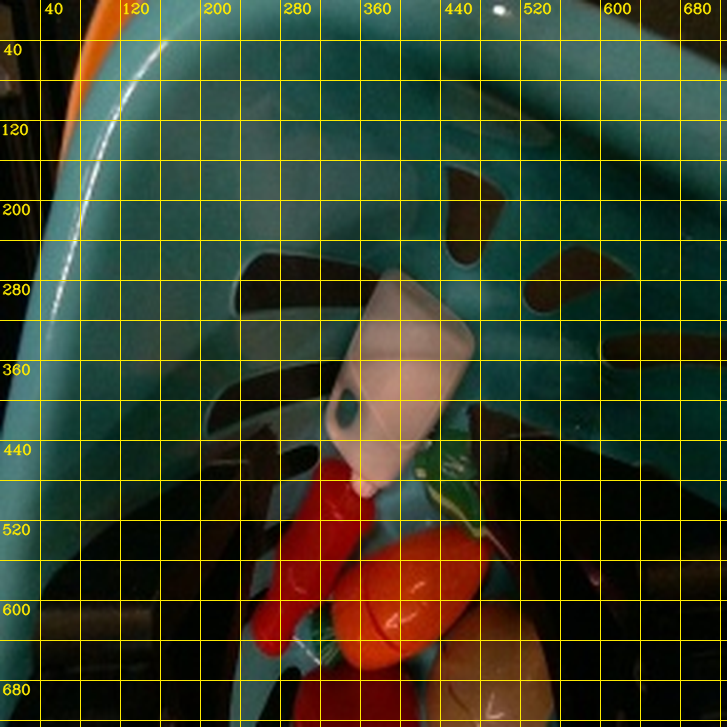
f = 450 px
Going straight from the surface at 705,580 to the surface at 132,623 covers 0.092 metres.
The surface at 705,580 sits 0.072 metres from the camera.
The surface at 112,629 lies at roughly 0.069 metres from the camera.
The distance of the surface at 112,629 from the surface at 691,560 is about 0.093 metres.
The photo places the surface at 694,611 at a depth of 0.072 metres.
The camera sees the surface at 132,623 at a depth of 0.069 metres.
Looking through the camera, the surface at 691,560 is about 0.072 metres away.
